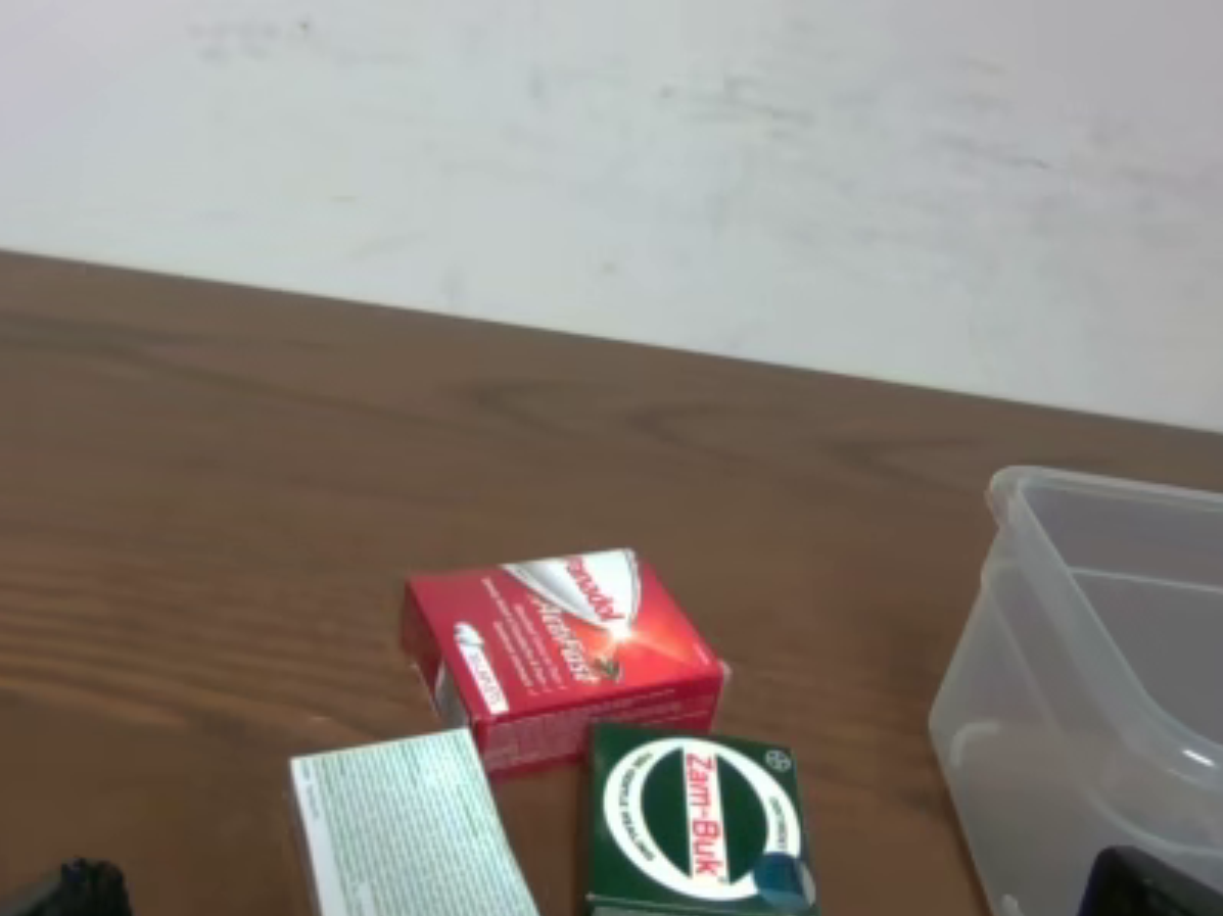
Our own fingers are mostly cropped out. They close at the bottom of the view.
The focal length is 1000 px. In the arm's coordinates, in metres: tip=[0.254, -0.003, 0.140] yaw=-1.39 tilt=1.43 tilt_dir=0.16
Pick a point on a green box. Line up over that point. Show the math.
Green box: pixel (703, 877)
Spot straight below the gripper: below the picture
Error right in the picture ≈ 0.054 m
Error up in the picture ≈ 0.110 m
Picture right, in the arm's axes = (cos(yaw), sin(yaw)) = (cos(-1.39), sin(-1.39)) = (0.180, -0.984)
Picture up, in the arm's axes = (-sin(yaw), cos(yaw)) = (0.984, 0.180)
Move = error right × picture right + error up × picture up = 0.054 × (0.180, -0.984) + 0.110 × (0.984, 0.180) = (0.118, -0.033) m
New position = tip + move = (0.254, -0.003) + (0.118, -0.033) = (0.372, -0.036) m
Distance to move = √(0.118² + (-0.033)²) = 0.123 m
Lined up to begin with (within 0.02 m)? 0.123 ≥ 0.02, so no
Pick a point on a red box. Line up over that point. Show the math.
Red box: pixel (553, 644)
Spot straight below the gripper: below the picture
Error right in the picture ≈ 0.010 m
Error up in the picture ≈ 0.195 m
Picture right, in the arm's axes = (cos(yaw), sin(yaw)) = (cos(-1.39), sin(-1.39)) = (0.180, -0.984)
Picture up, in the arm's axes = (-sin(yaw), cos(yaw)) = (0.984, 0.180)
Move = error right × picture right + error up × picture up = 0.010 × (0.180, -0.984) + 0.195 × (0.984, 0.180) = (0.194, 0.025) m
New position = tip + move = (0.254, -0.003) + (0.194, 0.025) = (0.448, 0.022) m
Distance to move = √(0.194² + 0.025²) = 0.196 m
Lined up to begin with (within 0.02 m)? 0.196 ≥ 0.02, so no
